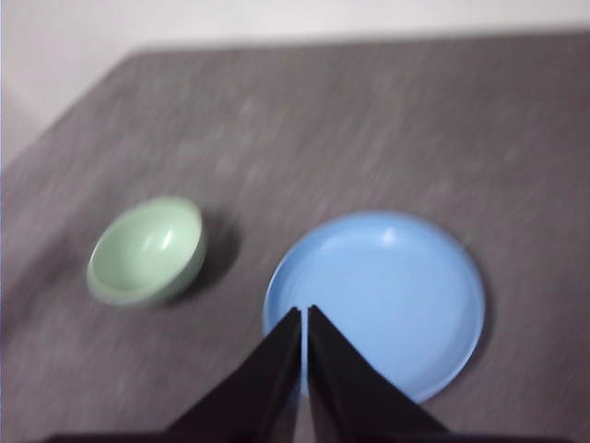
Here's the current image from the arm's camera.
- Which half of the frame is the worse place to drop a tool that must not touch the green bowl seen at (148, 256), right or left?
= left
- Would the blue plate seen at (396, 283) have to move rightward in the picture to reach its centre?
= no
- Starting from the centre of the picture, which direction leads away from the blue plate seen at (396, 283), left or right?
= left
